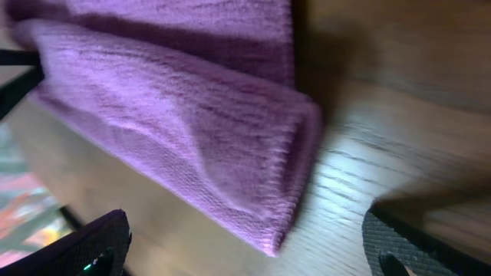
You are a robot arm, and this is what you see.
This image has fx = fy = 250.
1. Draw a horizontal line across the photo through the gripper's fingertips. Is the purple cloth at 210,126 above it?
Yes.
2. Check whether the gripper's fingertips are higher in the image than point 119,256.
Yes.
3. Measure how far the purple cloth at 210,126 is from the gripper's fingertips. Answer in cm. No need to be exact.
That's about 4 centimetres.
